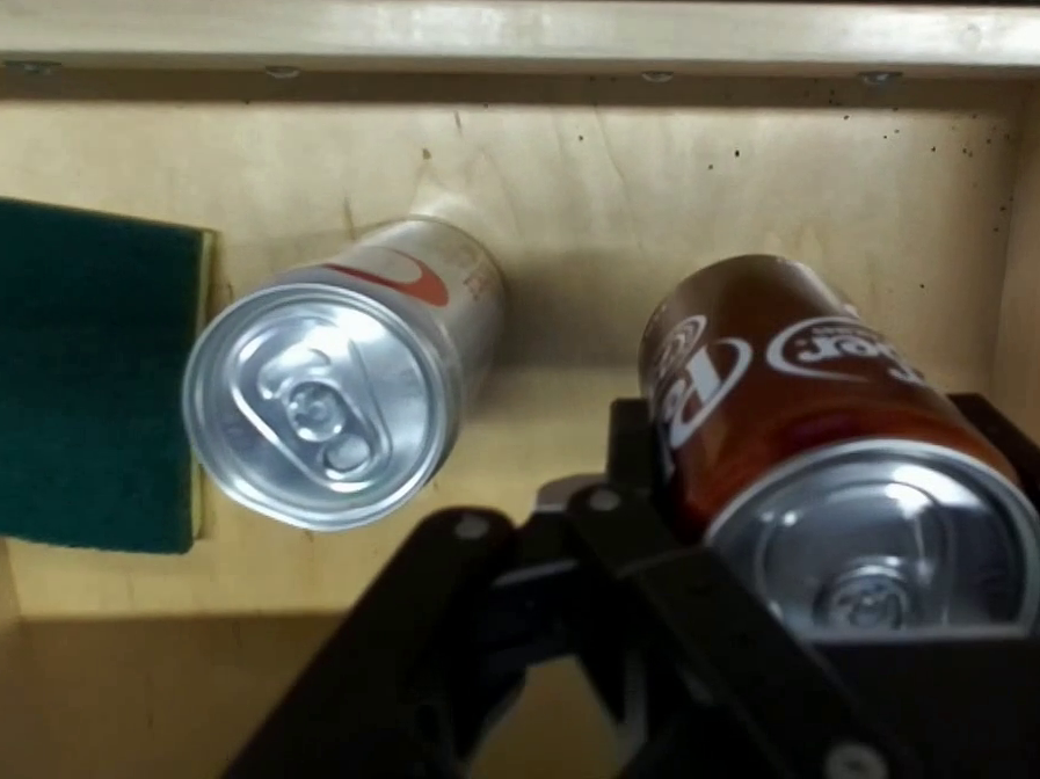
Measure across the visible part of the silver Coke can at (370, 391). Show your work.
Actual size ~ 5.3 cm
Edges: (292, 270), (428, 482)
Size in pixels = sqrt((428 - 292)**2 + (482 - 270)**2) = 252 px
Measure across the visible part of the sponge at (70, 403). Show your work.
Actual size ~ 11.1 cm
Edges: (63, 544), (81, 211)
Size in pixels = sqrt((81 - 63)**2 + (544 - 211)**2) = 333 px
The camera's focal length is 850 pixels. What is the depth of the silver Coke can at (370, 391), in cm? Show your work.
Distance = focal length * actual size / size in pixels = 850 * 5.3 / 252 = 17.9 cm
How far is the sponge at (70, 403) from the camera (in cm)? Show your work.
Distance = focal length * actual size / size in pixels = 850 * 11.1 / 333 = 28.3 cm
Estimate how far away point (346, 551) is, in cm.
30.6
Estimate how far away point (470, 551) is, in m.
0.110
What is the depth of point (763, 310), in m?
0.163
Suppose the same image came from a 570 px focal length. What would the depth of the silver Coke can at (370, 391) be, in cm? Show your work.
Distance = focal length * actual size / size in pixels = 570 * 5.3 / 252 = 12.0 cm
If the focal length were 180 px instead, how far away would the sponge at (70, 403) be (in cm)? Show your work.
Distance = focal length * actual size / size in pixels = 180 * 11.1 / 333 = 6.0 cm
